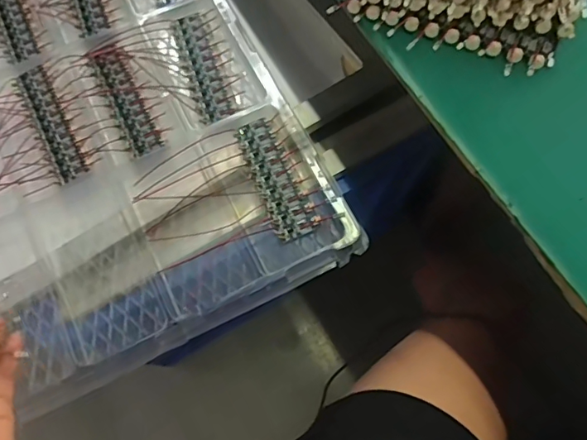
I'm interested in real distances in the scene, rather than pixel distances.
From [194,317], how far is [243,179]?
0.151 metres

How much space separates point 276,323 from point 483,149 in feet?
2.310

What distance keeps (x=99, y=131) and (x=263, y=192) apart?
196mm

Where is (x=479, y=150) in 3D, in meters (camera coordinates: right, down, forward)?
(0.138, -0.052, 0.370)

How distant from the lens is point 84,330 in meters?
0.462

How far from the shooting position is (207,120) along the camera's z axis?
1.749 feet

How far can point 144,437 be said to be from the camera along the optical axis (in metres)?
0.909

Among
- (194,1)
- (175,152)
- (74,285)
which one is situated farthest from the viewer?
(194,1)

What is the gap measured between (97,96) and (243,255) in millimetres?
255

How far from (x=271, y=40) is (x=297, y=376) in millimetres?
660

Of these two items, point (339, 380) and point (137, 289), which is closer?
point (137, 289)

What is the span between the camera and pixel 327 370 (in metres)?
0.993

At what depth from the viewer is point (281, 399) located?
3.151 feet

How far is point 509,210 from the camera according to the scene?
343mm

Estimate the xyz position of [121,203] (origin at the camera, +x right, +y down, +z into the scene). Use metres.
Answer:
(-0.184, -0.018, 0.509)

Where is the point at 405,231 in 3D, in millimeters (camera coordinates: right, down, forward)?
(185, 20, 818)

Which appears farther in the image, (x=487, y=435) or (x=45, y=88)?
(x=45, y=88)

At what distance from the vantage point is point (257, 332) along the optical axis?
98.4 cm

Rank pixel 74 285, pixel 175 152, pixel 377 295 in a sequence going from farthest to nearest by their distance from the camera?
pixel 377 295 → pixel 175 152 → pixel 74 285

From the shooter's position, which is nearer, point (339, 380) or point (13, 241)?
point (13, 241)

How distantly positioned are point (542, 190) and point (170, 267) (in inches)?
13.11

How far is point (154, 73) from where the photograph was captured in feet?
1.775

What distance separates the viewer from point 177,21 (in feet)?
1.898
